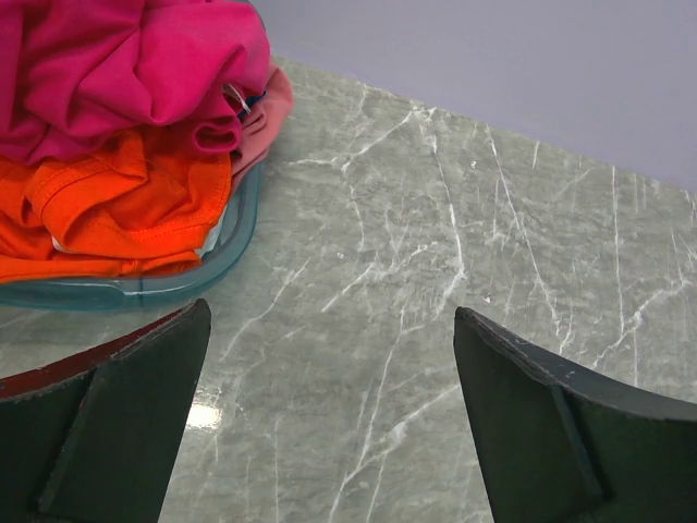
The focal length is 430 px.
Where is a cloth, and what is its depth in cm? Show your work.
Pixel: (134, 207)
Edge pixels: (111, 139), (118, 275)
Span in pixels = √((118 - 111)² + (275 - 139)²) = 136 px
Actual span ≈ 9.0 cm
Depth = focal length × actual span / span in pixels = 430 × 9.0 / 136 = 28.5 cm
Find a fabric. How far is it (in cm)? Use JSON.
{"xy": [263, 124], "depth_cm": 35.6}
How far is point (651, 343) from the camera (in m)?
0.54
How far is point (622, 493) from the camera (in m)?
0.06
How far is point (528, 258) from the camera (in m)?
0.53
